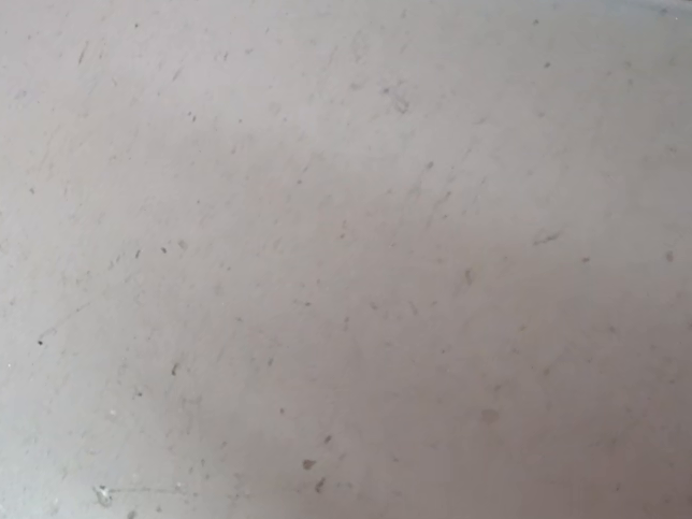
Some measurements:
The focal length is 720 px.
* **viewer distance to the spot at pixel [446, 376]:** 0.172 m
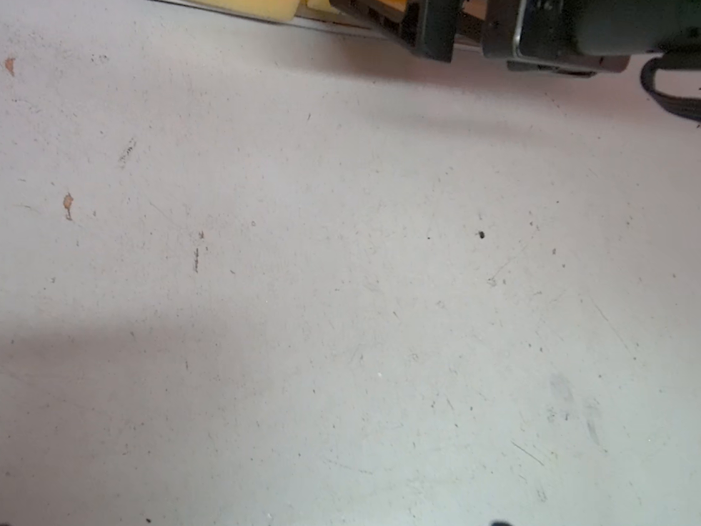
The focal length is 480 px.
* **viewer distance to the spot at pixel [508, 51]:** 0.183 m
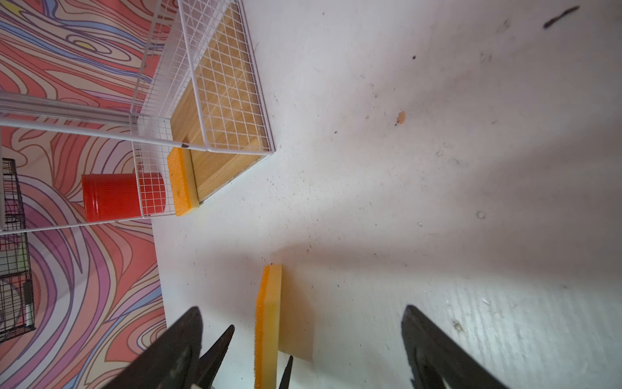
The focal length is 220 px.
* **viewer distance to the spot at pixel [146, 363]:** 0.065 m
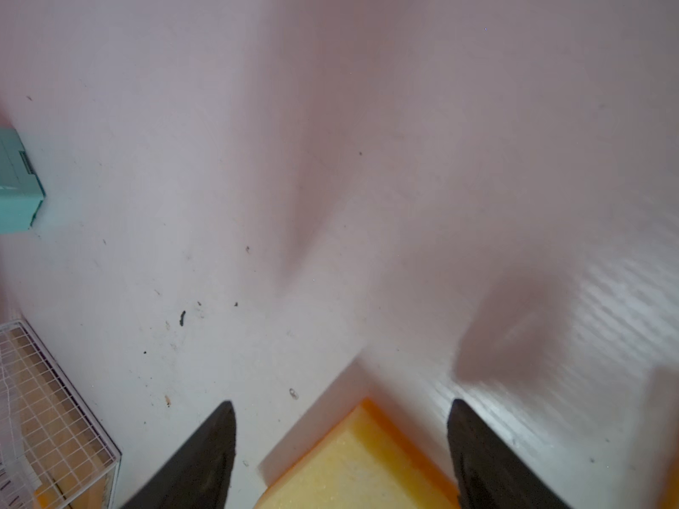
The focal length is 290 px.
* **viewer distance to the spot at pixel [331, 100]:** 0.100 m
